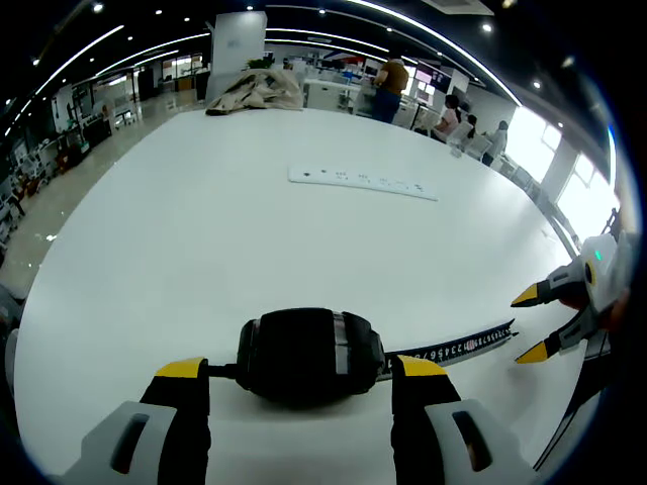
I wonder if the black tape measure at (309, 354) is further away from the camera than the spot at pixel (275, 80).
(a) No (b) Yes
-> (a)
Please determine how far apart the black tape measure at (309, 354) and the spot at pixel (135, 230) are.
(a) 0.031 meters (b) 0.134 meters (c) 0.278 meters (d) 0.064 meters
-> (c)
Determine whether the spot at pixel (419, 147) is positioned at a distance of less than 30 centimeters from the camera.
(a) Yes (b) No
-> (b)
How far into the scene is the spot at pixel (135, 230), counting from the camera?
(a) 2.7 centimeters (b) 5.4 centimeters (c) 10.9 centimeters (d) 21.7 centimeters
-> (d)
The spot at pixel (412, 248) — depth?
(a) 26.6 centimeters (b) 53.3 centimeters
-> (a)
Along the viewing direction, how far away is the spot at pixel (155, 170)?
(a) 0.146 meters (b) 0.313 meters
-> (b)
